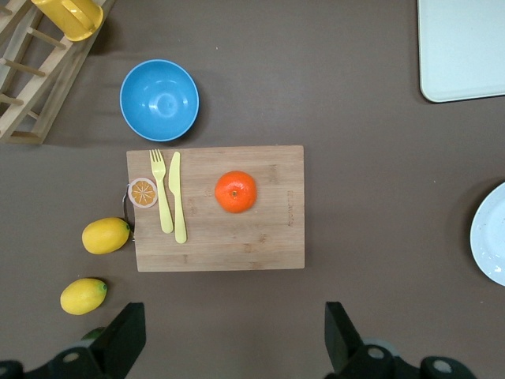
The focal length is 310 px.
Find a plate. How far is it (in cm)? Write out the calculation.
Pixel: (488, 225)
Opposite edges: (487, 195), (487, 276)
Apparent size = 276 - 195 = 81 px
Actual size ≈ 15.7 cm
Distance = focal length × actual size / apparent size = 310 × 15.7 / 81 = 60.1 cm
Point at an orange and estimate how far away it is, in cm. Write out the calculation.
Pixel: (235, 193)
Opposite edges: (235, 170), (235, 212)
Apparent size = 212 - 170 = 42 px
Actual size ≈ 7.3 cm
Distance = focal length × actual size / apparent size = 310 × 7.3 / 42 = 53.9 cm
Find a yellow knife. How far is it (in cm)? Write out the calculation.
Pixel: (174, 174)
Opposite edges: (173, 156), (180, 242)
Apparent size = √((180 - 173)² + (242 - 156)²) = 86 px
Actual size ≈ 16.4 cm
Distance = focal length × actual size / apparent size = 310 × 16.4 / 86 = 59.1 cm
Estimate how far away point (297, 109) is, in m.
0.56
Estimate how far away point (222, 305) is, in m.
0.62
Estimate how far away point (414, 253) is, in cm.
60.0
